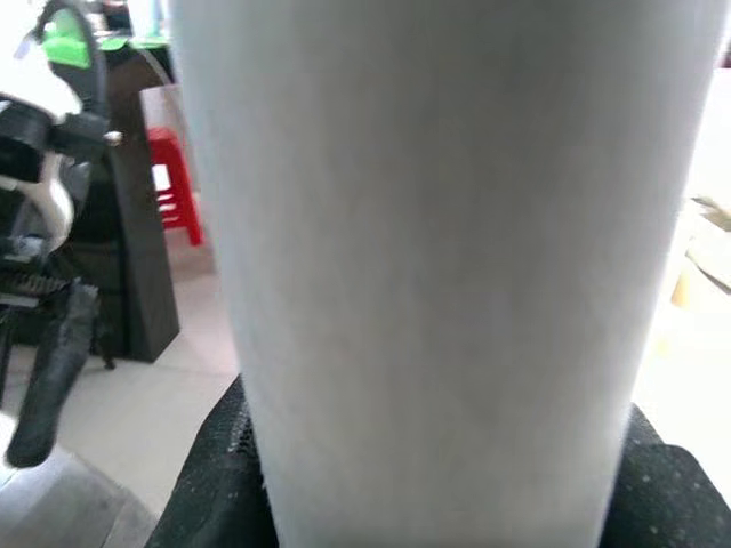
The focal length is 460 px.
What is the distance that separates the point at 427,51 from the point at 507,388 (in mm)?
37

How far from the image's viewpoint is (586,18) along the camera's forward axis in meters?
0.040

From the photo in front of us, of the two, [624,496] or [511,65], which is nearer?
[511,65]

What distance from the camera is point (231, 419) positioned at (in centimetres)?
7.0

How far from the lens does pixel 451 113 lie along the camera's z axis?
0.043m

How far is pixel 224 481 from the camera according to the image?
2.45 inches

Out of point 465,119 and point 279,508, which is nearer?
point 465,119

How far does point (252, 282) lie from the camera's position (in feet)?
0.189

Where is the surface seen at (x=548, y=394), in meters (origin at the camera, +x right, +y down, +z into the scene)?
(0.021, 0.015, 0.054)

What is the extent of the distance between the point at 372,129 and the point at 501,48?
0.045 ft

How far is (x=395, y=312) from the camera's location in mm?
52

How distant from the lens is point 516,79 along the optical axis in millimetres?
41

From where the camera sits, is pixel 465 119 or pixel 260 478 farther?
pixel 260 478

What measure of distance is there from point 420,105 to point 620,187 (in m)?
0.021

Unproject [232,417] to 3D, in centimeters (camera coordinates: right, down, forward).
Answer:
(-2.0, 2.3, 7.0)

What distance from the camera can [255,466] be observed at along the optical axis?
0.064 m

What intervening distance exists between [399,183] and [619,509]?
5.3 cm
